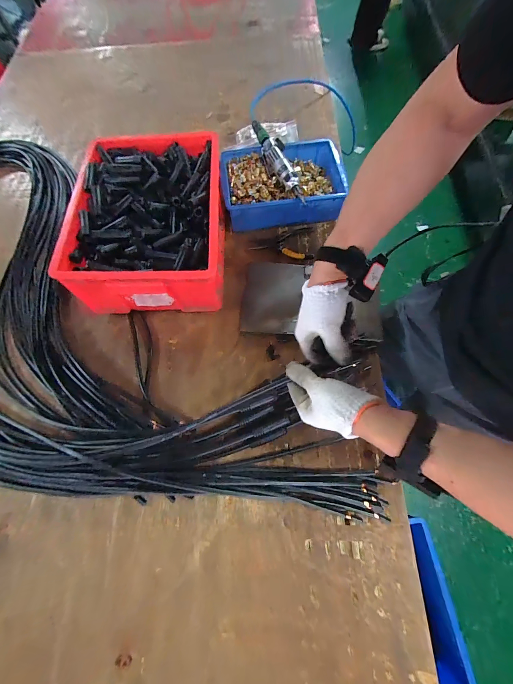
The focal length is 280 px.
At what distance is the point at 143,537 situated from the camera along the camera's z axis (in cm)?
47.8

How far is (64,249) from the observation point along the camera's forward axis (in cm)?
52.9

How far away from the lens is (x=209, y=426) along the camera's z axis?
50.5 centimetres

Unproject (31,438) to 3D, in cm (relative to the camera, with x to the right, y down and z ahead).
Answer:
(-42.5, 18.3, 52.8)

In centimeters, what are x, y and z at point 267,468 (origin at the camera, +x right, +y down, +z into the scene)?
(1.9, 22.5, 49.7)

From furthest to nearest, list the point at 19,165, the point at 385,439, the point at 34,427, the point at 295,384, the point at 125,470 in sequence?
the point at 19,165, the point at 34,427, the point at 125,470, the point at 295,384, the point at 385,439

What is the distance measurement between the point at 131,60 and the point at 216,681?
1689 mm

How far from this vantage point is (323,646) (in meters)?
0.412

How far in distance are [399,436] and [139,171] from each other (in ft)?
2.348

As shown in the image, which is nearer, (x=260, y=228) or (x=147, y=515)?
(x=147, y=515)

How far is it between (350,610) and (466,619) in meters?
1.033

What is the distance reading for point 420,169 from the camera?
337mm

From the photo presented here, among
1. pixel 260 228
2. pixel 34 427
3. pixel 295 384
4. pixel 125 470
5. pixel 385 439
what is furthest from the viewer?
pixel 260 228

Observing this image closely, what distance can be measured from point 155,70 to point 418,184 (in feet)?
3.996

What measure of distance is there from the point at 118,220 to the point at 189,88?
2.594ft

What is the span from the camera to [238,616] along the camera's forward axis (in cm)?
42.7

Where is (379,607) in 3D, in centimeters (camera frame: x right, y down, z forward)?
(18.9, 40.8, 42.9)

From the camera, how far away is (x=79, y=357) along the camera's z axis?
1.957ft

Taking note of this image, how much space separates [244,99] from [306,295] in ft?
3.810

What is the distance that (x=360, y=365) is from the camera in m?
0.572

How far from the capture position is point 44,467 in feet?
1.645

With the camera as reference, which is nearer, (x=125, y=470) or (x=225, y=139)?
(x=125, y=470)

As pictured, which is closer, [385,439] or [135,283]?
[385,439]
